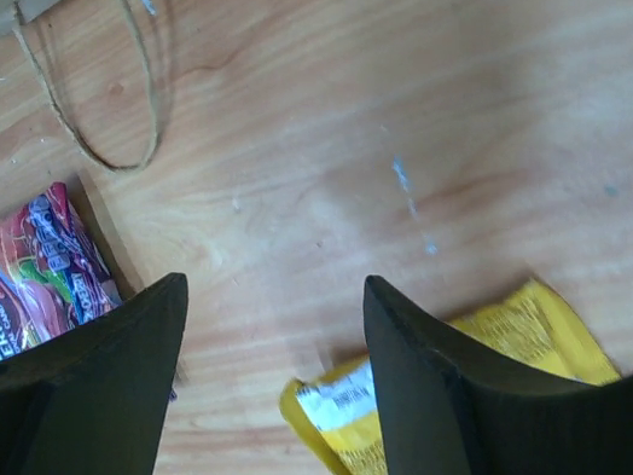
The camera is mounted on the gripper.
What distance is the point at x=227, y=161 from the camera at?
[a] 0.213 meters [b] 0.467 meters [c] 2.250 meters [d] 1.025 meters
Answer: a
please estimate depth for the point at x=21, y=158
[a] 0.261 meters [b] 0.369 meters
Answer: a
is the point at x=538, y=134 closer than 0.1 meters to the camera
[a] No [b] Yes
Answer: a
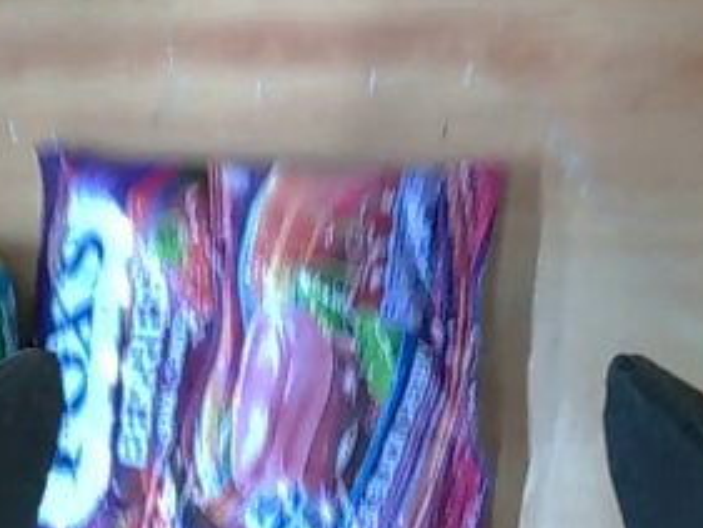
What distance is the point at x=376, y=321 from the camera at?
[a] 0.248 meters [b] 0.148 meters [c] 0.088 meters [d] 0.415 meters
Answer: a
please estimate depth for the point at x=474, y=196
[a] 0.245 meters [b] 0.114 meters [c] 0.025 meters [d] 0.053 meters
Answer: a
is the point at x=351, y=228 closer than 0.4 meters to the camera
[a] Yes [b] No
Answer: a
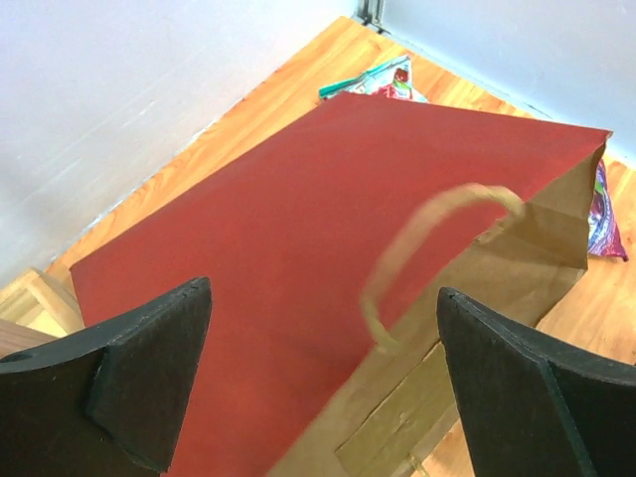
What distance is the point at x=72, y=107 from the camera at?
[a] 0.576 meters [b] 0.353 meters
Answer: b
please estimate depth for the point at x=151, y=321
[a] 0.099 meters [b] 0.186 meters
Answer: a
is the point at x=4, y=226 closer than 0.5 meters to the camera
[a] Yes [b] No
Answer: a
